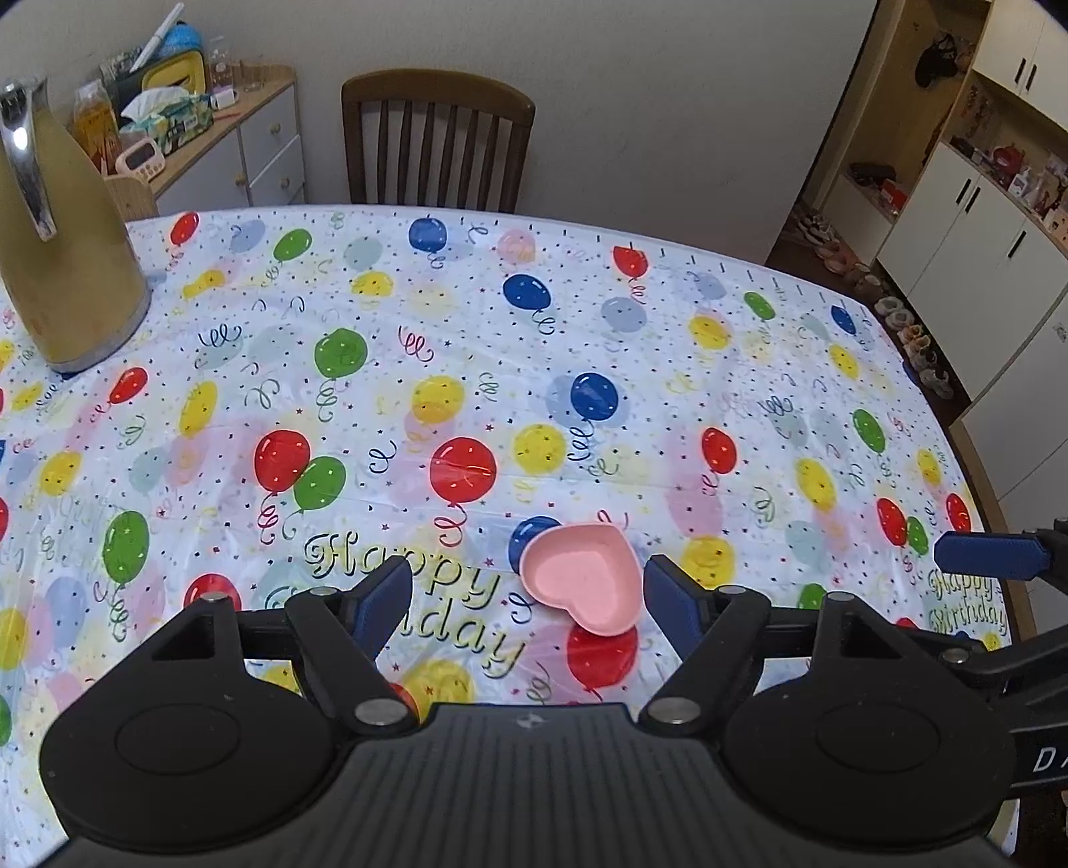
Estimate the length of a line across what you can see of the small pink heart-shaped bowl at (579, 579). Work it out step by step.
Physical size ≈ 6.1 cm
Edges: (564, 611), (616, 526)
Apparent size = √((616 − 564)² + (611 − 526)²) = 100 px
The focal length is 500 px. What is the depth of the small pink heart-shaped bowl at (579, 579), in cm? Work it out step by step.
Distance from the camera = focal length × physical size ÷ apparent size = 500 × 6.1 ÷ 100 = 30.5 cm
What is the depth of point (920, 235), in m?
1.69
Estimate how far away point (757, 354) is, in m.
0.45
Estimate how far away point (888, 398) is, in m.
0.46
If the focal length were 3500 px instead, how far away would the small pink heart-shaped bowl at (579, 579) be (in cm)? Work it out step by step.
Distance from the camera = focal length × physical size ÷ apparent size = 3500 × 6.1 ÷ 100 = 213.5 cm
